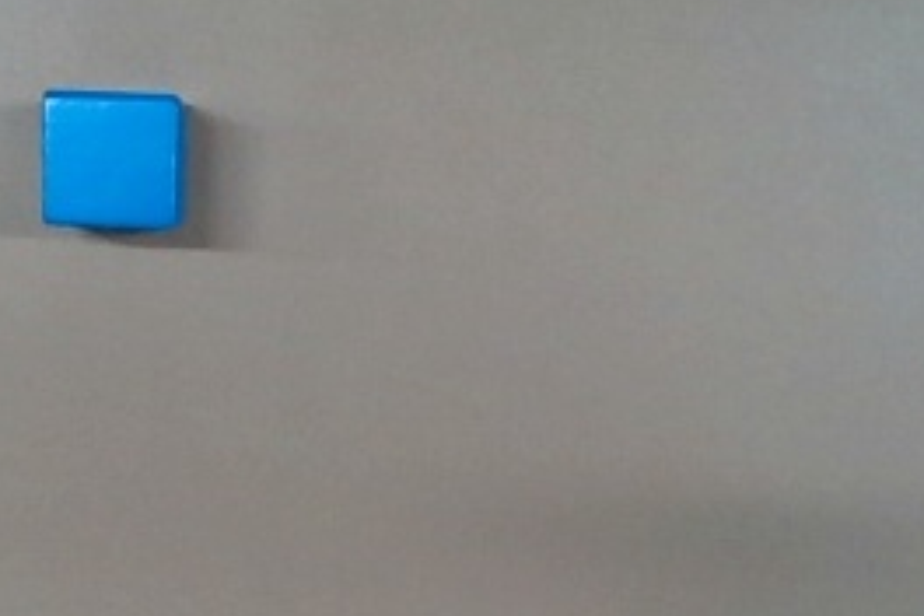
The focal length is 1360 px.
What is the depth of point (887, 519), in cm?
57.4
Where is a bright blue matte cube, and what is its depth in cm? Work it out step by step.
Pixel: (110, 138)
Endpoints: (43, 159), (183, 159)
Span in the image = 183 − 43 = 140 px
True span ≈ 5.2 cm
Depth = focal length × true span ÷ span in the image = 1360 × 5.2 ÷ 140 = 50.5 cm
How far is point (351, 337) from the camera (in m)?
0.559
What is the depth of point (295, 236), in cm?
55.2
